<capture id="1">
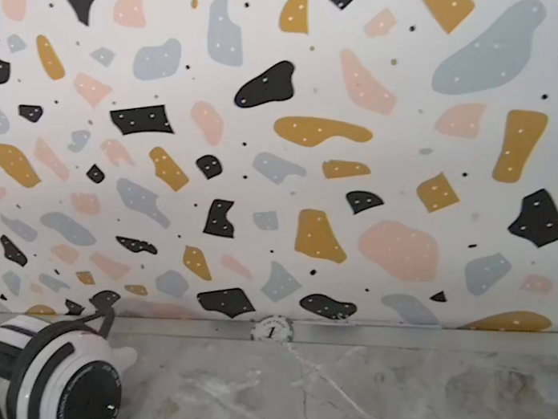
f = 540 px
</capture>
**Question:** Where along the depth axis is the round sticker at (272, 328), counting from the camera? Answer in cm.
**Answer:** 50.7 cm

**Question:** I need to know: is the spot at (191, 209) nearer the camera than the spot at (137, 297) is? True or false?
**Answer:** true

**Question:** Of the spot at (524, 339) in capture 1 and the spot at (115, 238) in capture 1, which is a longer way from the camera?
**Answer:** the spot at (115, 238) in capture 1

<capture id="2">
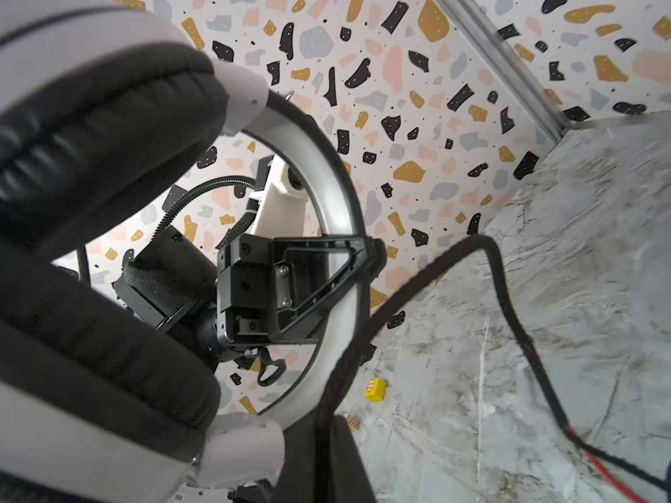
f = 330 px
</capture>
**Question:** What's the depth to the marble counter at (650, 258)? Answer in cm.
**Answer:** 37.2 cm

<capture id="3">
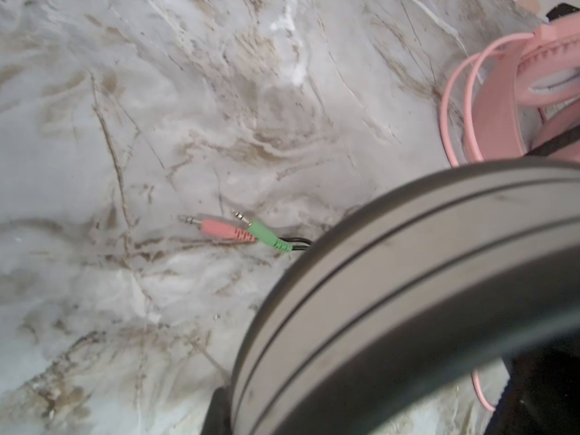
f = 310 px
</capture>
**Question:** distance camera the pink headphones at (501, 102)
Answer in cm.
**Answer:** 33.0 cm

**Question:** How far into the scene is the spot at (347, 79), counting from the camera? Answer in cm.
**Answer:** 29.1 cm

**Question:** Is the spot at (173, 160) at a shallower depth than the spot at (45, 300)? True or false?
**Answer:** false

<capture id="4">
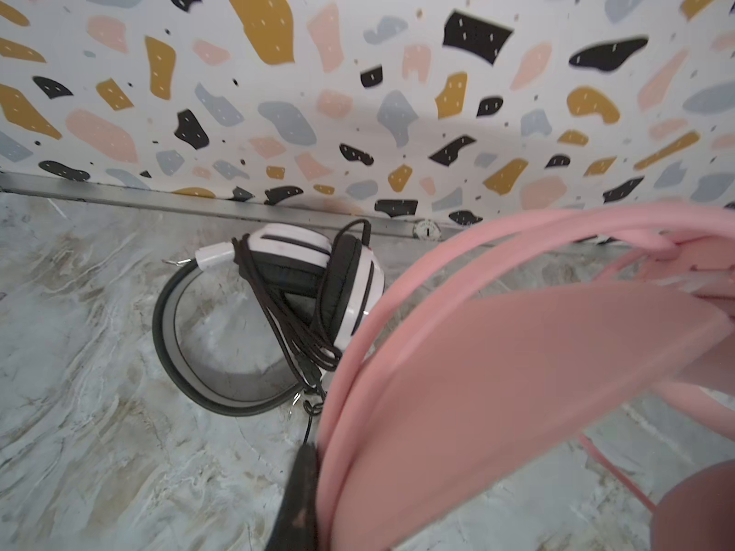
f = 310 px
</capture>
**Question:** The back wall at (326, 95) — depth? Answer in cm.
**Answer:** 28.2 cm

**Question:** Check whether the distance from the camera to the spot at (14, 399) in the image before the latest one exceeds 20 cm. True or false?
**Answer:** false

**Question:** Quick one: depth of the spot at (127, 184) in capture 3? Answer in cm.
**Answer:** 17.1 cm

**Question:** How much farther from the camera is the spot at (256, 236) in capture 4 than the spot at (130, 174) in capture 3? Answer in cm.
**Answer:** 9.0 cm

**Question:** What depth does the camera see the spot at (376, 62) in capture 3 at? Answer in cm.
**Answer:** 31.7 cm

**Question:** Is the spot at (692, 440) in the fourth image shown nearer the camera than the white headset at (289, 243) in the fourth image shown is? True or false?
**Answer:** false

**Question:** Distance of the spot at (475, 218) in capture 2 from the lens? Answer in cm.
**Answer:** 70.8 cm

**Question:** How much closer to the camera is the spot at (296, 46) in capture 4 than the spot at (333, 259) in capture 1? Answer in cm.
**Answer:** 21.8 cm

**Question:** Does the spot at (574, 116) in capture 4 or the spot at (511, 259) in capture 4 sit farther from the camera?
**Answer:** the spot at (574, 116) in capture 4

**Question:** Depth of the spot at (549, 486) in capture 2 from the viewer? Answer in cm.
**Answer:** 31.8 cm

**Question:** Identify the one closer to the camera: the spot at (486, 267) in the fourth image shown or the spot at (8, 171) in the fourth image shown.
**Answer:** the spot at (486, 267) in the fourth image shown

